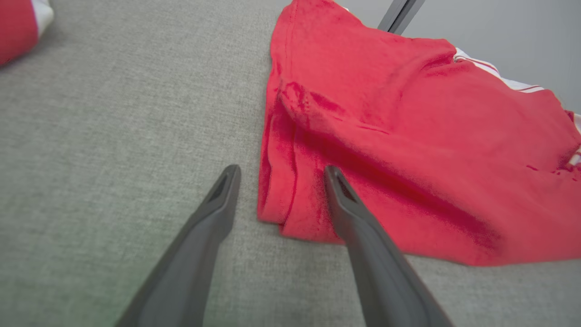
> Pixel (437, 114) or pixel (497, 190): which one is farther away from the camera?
Pixel (437, 114)
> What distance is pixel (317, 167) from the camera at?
11.4 centimetres
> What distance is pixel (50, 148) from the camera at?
9.3 centimetres
